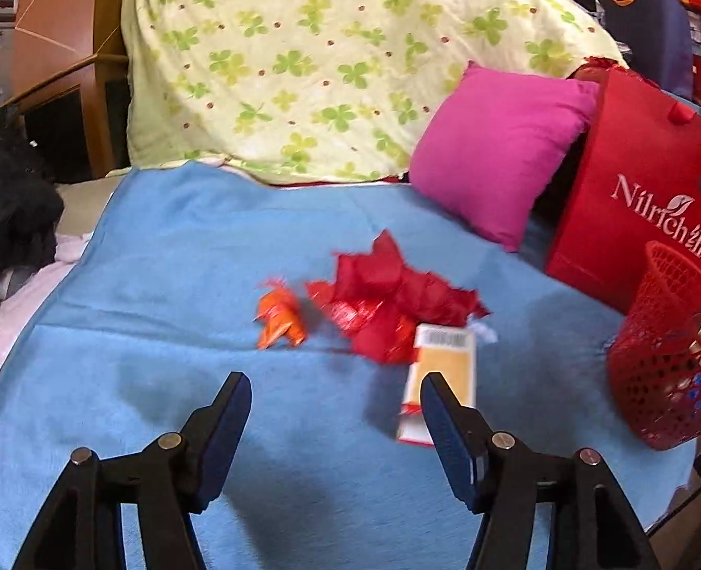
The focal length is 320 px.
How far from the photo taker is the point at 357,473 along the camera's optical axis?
0.19 metres

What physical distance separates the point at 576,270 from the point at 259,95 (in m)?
0.90

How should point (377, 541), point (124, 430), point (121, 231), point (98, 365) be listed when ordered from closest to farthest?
point (377, 541) → point (124, 430) → point (98, 365) → point (121, 231)

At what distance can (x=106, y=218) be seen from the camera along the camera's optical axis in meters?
0.48

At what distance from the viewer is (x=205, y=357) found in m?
0.28

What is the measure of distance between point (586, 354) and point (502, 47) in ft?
2.29

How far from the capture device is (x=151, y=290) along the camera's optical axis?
0.36 meters

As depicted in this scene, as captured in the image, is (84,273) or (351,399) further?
(84,273)

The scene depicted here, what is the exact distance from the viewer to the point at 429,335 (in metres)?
0.23

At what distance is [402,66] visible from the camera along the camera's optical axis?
79.0 centimetres

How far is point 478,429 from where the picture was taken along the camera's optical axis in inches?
3.09

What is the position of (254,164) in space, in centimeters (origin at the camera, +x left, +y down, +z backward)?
(25.0, -32.1, -77.3)

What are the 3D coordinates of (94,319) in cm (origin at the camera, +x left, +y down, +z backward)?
(31.4, 4.1, -29.8)

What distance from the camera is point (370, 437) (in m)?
0.22

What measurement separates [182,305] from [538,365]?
1.312ft

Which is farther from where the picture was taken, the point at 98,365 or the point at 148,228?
the point at 148,228

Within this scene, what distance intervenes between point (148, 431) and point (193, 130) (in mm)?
895

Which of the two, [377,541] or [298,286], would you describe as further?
[298,286]

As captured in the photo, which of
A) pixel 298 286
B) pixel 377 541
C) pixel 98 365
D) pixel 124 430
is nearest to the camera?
pixel 377 541

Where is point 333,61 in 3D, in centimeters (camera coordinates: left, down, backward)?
(4.3, -69.0, -80.9)

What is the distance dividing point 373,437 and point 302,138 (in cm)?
79.7

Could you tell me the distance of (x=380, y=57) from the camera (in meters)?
0.81

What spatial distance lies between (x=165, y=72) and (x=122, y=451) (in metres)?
0.94
